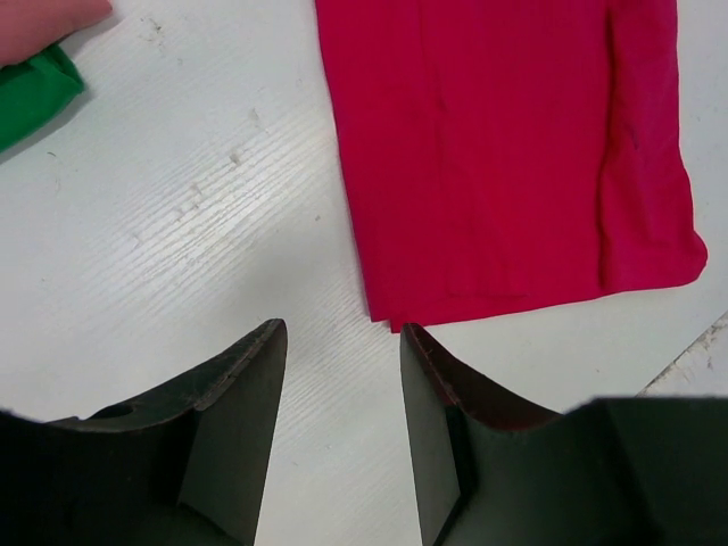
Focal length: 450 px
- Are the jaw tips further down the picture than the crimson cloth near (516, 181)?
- Yes
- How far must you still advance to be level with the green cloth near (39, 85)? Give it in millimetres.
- 142 millimetres
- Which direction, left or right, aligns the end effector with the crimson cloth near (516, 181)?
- Right
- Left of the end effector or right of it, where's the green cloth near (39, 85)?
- Left
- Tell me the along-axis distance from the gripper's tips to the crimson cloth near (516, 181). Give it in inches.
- 6.6 inches
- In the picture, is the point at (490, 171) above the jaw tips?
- Yes
